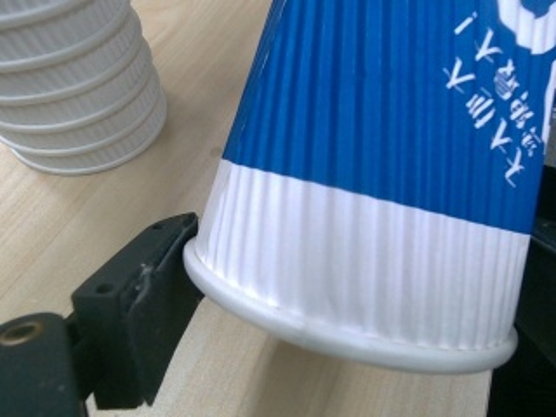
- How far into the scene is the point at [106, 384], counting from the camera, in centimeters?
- Approx. 6.7 cm
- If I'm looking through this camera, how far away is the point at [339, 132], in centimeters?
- Approx. 5.3 cm
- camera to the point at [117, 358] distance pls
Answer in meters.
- Approx. 0.065 m
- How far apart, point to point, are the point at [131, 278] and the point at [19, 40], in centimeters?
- Approx. 11.0 cm
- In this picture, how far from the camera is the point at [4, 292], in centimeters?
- Approx. 16.1 cm
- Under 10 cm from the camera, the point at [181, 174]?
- No
